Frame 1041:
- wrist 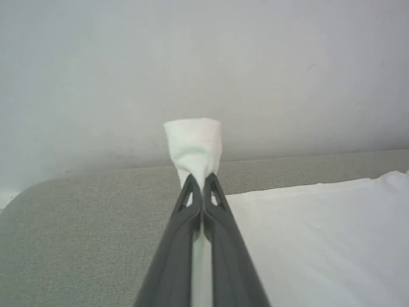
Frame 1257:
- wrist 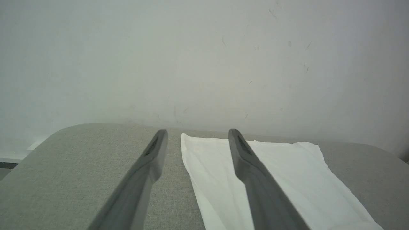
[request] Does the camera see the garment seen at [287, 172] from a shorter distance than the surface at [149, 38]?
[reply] yes
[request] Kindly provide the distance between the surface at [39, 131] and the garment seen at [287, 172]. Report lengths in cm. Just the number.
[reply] 81.8
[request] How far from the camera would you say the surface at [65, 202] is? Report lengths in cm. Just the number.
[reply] 21.9
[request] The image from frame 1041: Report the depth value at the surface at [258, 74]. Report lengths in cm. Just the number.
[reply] 35.0
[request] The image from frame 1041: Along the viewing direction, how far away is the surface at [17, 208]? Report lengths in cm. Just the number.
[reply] 32.0
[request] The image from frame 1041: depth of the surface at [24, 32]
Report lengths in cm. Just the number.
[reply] 27.8
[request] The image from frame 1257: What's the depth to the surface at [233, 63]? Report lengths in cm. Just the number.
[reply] 48.6
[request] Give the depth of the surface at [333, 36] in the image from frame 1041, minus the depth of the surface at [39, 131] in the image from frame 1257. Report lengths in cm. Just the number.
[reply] -25.8
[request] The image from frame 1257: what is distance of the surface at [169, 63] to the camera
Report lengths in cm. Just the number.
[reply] 46.9
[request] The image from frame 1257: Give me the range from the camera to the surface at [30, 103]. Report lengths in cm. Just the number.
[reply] 50.0
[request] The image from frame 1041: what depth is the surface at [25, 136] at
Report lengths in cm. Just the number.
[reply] 44.4
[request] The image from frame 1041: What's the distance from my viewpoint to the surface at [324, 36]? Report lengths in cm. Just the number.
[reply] 30.1
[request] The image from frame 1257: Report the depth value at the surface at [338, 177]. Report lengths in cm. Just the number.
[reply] 31.2
